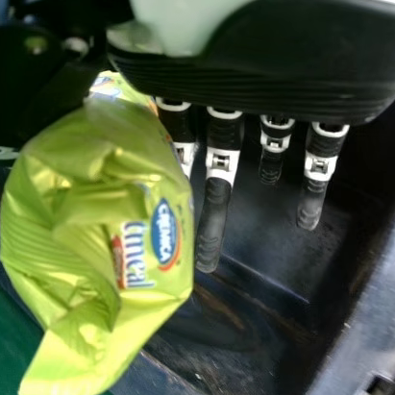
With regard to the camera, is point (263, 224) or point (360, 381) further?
point (263, 224)

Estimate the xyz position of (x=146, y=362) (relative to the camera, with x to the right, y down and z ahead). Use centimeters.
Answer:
(-3.1, 9.3, 18.7)

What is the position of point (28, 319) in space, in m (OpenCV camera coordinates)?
(-0.120, 0.085, 0.224)

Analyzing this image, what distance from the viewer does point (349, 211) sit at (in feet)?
1.390

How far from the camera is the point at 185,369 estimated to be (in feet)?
0.623

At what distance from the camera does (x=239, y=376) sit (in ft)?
0.650

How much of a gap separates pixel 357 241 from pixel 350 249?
1.3cm

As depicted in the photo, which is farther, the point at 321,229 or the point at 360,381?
the point at 321,229

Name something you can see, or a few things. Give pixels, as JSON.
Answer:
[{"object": "packet", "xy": [107, 234]}]

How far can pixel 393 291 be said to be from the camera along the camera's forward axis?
0.146 m

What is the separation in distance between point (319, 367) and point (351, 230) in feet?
0.972

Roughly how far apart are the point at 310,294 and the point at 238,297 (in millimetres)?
95

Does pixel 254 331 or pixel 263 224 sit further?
pixel 263 224

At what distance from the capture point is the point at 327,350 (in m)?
0.161

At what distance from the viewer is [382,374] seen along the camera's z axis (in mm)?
140

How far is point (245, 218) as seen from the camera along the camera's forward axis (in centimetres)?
49.3

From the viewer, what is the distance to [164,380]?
7.15 inches

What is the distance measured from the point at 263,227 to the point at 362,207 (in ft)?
0.452
